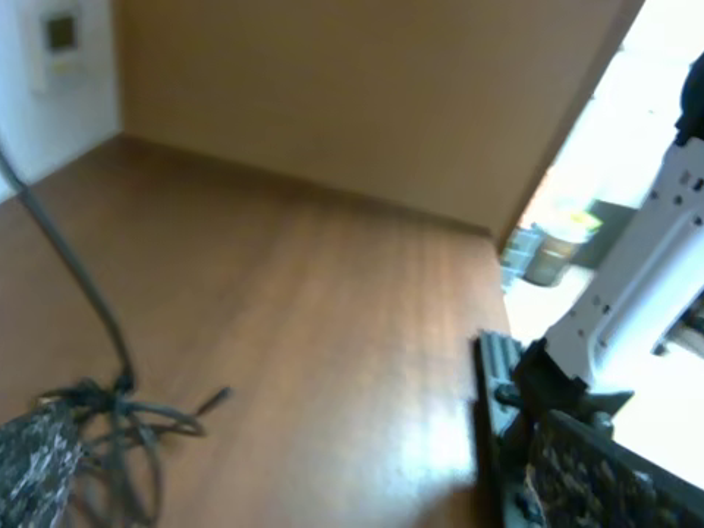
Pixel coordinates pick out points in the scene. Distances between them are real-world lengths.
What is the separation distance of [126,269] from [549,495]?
2.139 feet

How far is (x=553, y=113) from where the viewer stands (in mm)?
850

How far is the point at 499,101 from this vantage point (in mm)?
853

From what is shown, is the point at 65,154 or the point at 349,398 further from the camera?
the point at 65,154

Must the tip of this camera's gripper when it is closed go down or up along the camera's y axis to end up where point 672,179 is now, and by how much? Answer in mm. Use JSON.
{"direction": "up", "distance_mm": 91}

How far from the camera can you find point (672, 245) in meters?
0.34

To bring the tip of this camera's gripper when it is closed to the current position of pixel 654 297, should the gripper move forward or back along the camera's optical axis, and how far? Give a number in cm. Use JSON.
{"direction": "forward", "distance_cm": 26.7}

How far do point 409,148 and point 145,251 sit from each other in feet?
1.71

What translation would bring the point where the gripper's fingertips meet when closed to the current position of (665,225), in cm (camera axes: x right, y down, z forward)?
(22.4, -6.1, 25.1)

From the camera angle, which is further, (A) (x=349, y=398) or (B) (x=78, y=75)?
(B) (x=78, y=75)

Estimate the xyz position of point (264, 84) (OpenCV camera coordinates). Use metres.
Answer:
(-0.168, -0.344, 0.902)

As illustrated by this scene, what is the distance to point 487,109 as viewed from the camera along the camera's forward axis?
0.86 metres

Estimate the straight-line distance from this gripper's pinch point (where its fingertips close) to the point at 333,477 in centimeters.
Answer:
40.9

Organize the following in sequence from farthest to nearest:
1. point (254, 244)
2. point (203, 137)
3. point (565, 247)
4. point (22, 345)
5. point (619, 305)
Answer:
1. point (565, 247)
2. point (203, 137)
3. point (254, 244)
4. point (22, 345)
5. point (619, 305)

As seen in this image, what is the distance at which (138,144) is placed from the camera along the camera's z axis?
3.182 feet

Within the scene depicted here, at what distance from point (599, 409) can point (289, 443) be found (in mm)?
287

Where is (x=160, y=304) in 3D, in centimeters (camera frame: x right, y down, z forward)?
(-25.0, 5.3, 60.3)

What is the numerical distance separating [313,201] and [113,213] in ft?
1.19

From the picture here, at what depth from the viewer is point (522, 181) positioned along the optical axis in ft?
3.04

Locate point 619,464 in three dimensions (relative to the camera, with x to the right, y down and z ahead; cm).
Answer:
(4.1, 3.1, 7.6)

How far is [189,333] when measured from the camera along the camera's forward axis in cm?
57.2

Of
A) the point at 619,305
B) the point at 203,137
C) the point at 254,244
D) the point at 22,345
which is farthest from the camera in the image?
the point at 203,137

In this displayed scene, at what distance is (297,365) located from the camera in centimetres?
57.3

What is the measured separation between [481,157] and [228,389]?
0.64 metres

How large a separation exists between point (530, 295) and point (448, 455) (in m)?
2.16

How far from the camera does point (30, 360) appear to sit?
485 mm

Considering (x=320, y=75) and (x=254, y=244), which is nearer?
(x=254, y=244)
